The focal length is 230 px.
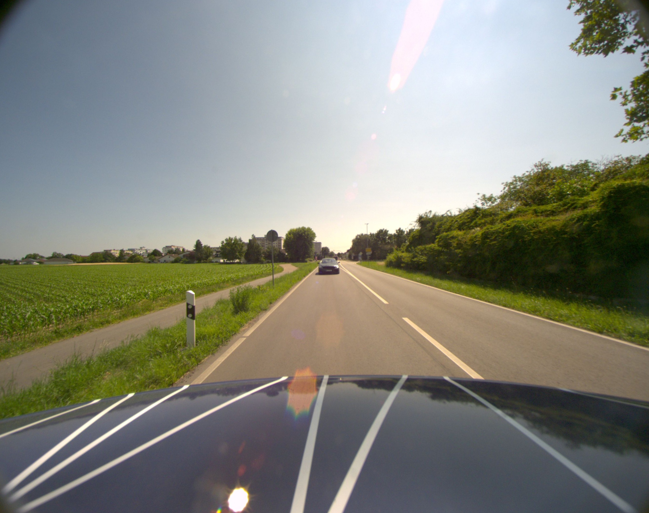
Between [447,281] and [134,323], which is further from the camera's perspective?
[447,281]

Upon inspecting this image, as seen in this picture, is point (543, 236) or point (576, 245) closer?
point (576, 245)

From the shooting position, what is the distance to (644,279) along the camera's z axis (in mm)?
6022

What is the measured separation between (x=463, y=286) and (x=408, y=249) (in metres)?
15.2

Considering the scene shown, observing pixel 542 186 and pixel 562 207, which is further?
pixel 542 186

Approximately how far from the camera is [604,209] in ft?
21.3

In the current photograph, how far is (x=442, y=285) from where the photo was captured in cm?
1184

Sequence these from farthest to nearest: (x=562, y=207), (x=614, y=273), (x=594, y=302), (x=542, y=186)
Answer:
(x=542, y=186) > (x=562, y=207) > (x=594, y=302) > (x=614, y=273)

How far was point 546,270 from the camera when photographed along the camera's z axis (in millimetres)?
8171

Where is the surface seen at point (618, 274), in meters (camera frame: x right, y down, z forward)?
(8.11, 0.51, 6.33)

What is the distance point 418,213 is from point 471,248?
12.2 m

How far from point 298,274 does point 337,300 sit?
1080 centimetres

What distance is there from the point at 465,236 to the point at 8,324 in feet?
66.1

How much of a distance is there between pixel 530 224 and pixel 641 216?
3013 millimetres

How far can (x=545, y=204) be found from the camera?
36.9 feet

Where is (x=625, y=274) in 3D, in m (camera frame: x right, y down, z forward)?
(8.21, 0.51, 6.25)

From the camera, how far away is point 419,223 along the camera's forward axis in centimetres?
2272

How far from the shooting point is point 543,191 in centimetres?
1118

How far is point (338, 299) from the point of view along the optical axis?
29.4ft

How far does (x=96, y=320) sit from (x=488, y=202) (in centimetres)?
2459

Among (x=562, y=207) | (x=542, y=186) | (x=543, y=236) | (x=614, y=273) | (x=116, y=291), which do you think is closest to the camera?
(x=614, y=273)

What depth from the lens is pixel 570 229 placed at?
7.25 metres

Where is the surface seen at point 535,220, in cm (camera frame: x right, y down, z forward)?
(877, -146, 959)
